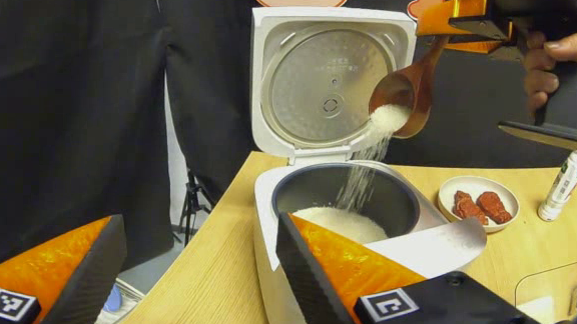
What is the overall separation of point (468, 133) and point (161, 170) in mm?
953

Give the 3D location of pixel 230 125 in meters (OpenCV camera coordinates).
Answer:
(-0.188, -0.135, 1.030)

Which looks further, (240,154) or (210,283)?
(240,154)

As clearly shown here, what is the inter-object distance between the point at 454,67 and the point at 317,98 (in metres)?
0.45

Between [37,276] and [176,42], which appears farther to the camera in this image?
[176,42]

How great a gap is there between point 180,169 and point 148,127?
297 mm

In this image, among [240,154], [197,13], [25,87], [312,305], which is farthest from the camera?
[240,154]

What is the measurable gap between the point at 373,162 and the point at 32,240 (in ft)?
2.35

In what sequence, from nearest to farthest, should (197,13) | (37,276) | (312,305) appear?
(37,276)
(312,305)
(197,13)

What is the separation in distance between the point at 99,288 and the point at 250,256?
0.43 metres

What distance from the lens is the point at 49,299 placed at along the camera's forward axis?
72mm

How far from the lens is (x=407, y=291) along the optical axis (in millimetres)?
91

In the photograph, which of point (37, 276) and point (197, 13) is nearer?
point (37, 276)

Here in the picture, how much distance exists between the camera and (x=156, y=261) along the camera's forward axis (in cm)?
124.9

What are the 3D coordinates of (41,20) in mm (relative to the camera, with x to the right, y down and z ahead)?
(-474, -298, 426)

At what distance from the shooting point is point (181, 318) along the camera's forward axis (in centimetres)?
38.5

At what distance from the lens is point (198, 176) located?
1.16m

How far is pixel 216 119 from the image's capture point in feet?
3.35

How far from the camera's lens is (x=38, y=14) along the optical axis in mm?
412

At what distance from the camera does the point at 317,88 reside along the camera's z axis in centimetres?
45.2

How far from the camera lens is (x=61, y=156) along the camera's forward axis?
582 millimetres

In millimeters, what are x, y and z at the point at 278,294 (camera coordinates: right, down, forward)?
(0, 164, 324)

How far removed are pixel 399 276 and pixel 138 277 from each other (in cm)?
129.1
